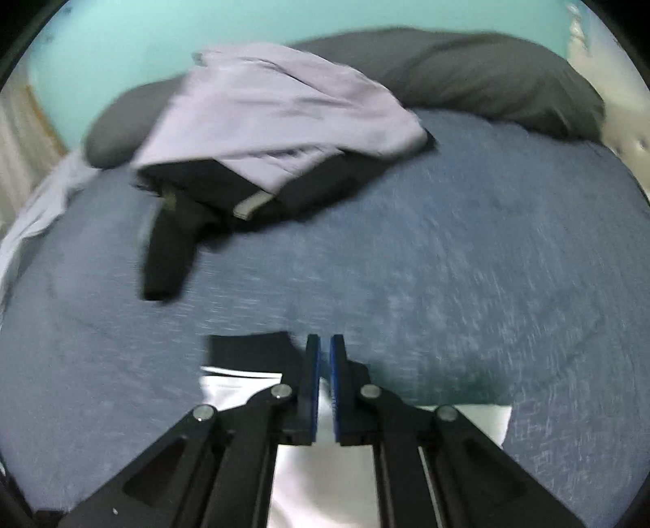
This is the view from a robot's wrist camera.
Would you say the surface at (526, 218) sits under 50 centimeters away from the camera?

Yes

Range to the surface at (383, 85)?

40.0 centimeters

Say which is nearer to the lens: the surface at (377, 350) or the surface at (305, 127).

The surface at (377, 350)

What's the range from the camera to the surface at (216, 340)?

16.6 centimeters

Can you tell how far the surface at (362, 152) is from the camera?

29.4 centimeters

